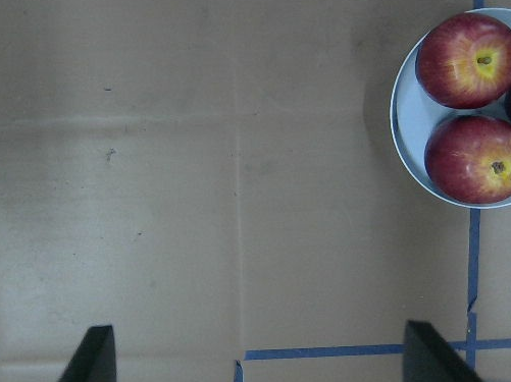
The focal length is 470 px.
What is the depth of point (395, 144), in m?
0.44
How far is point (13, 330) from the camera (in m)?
0.46
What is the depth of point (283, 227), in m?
0.45
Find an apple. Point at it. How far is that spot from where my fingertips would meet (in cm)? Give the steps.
Where the fingertips would meet: pixel (256, 335), depth ≈ 16.0 cm
Apple: pixel (469, 56), depth ≈ 36.6 cm
Forward = object depth - fingertip depth = 36.6 - 16.0 = 20.6 cm
Right of the fingertips ≈ 18.1 cm
Down from the fingertips ≈ -14.3 cm
Total distance = sqrt(forward^2 + right^2 + down^2) = sqrt(20.6^2 + 18.1^2 + (-14.3)^2) = 30.9 cm
